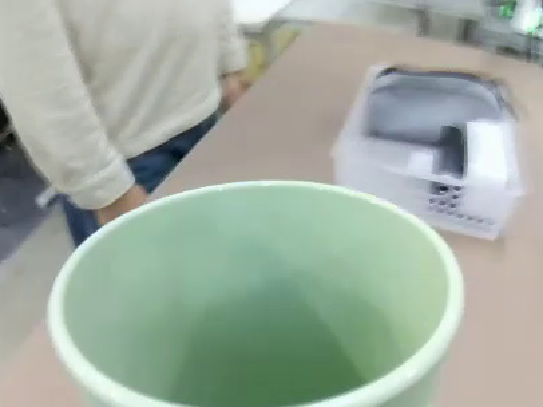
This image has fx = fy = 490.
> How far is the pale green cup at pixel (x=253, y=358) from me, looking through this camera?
0.135 m.
